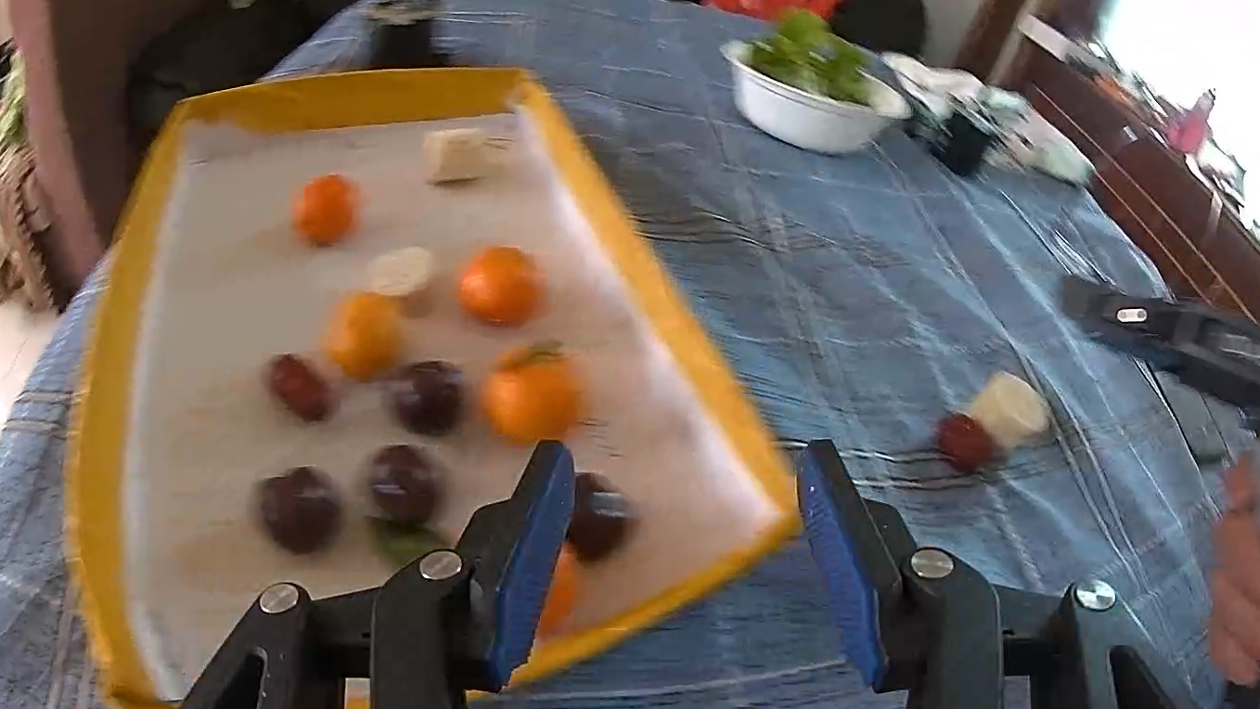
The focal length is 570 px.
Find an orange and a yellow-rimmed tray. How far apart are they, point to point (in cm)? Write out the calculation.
Orange: pixel (501, 285), depth ≈ 22.1 cm
Yellow-rimmed tray: pixel (212, 285), depth ≈ 19.4 cm
Difference in the image plane ≈ 14.2 cm
Depth difference = 22.1 - 19.4 = 2.7 cm
Straight-line distance = sqrt(difference in the image plane^2 + depth difference^2) = sqrt(14.2^2 + 2.7^2) = 14.5 cm
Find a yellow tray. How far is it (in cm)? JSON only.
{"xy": [398, 96], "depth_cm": 30.2}
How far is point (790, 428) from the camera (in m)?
0.230
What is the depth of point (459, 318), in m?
0.230
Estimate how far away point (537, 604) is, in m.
0.082
